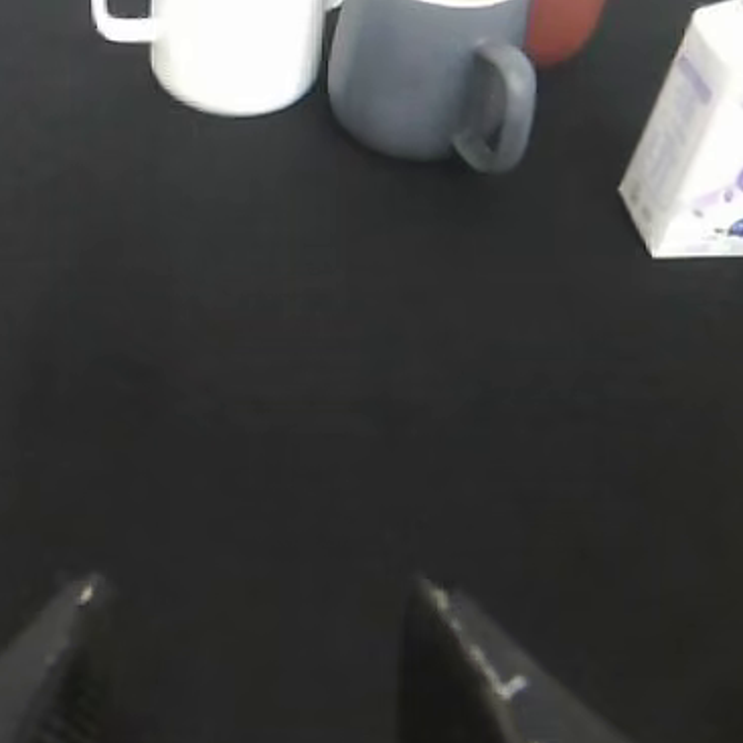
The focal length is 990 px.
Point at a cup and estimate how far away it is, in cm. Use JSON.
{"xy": [430, 71], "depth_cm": 44.7}
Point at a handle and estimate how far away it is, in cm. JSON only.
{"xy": [503, 81], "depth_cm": 42.8}
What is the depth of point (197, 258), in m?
0.426
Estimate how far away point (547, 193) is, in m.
0.471
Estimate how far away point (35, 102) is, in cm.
49.6
